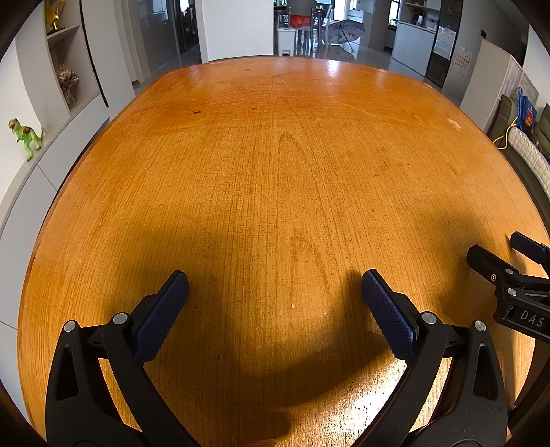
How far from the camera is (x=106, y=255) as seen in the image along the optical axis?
11.9 cm

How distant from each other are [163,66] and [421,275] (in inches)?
131.38

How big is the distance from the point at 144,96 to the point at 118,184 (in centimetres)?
25.7

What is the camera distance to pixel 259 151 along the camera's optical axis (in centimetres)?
17.4

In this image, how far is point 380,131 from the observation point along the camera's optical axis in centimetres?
19.8

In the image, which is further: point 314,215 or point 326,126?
point 326,126

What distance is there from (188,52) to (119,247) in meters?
3.731

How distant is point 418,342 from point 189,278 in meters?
0.119

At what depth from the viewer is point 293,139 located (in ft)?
0.606

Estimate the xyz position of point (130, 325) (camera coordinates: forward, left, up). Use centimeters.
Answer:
(6.0, 5.6, -4.0)

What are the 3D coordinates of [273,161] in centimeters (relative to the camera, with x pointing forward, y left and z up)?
(16.7, 0.1, 4.9)

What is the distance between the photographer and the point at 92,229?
0.131m

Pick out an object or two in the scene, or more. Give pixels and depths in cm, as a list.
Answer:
- tabletop [275,155]: 17.1 cm

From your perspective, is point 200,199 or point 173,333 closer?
point 173,333

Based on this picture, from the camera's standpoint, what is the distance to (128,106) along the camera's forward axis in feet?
0.895

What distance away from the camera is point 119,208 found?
143 mm

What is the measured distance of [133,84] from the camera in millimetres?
1683

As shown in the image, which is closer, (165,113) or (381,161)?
(381,161)
